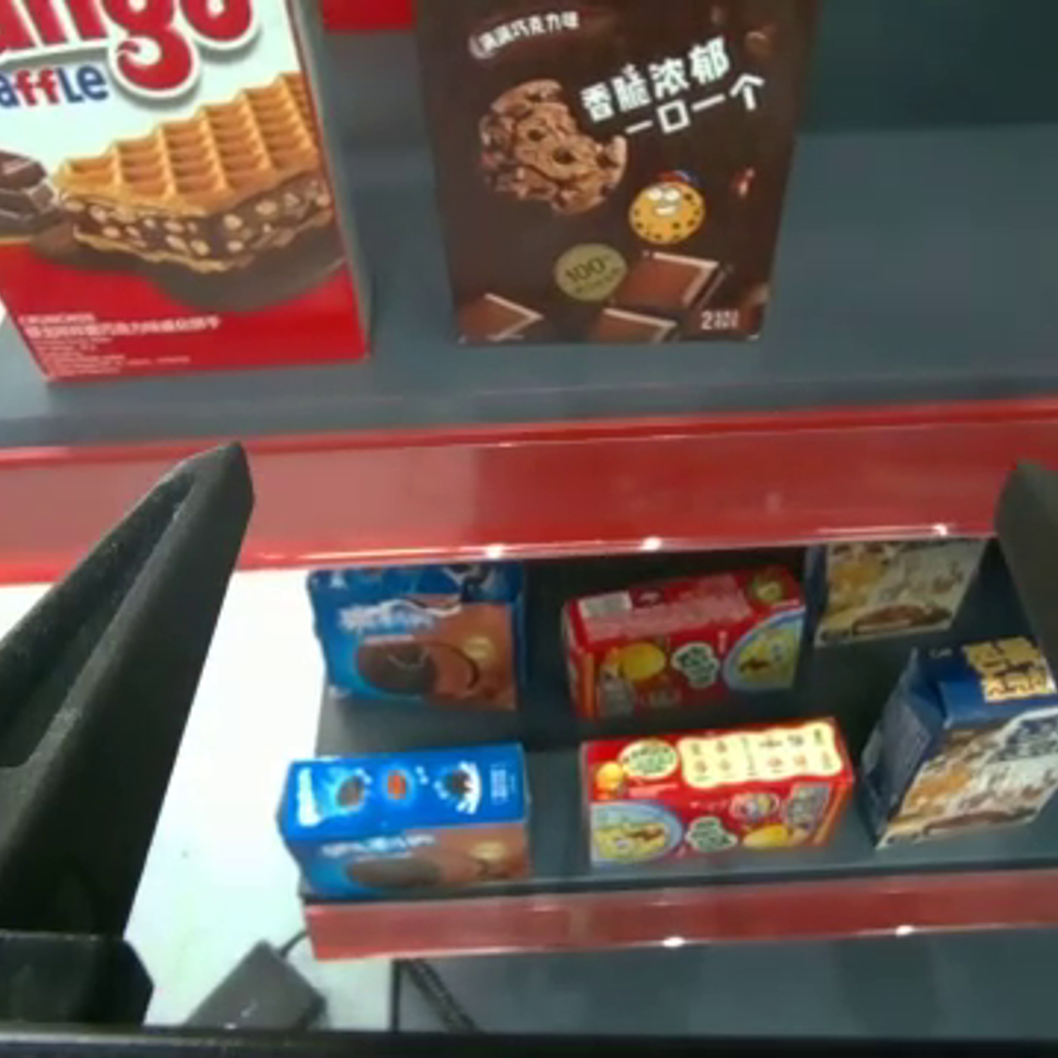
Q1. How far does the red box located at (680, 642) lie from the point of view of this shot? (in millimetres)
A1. I'd estimate 624 mm.

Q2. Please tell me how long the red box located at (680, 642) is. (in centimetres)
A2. It's about 15.5 cm long.

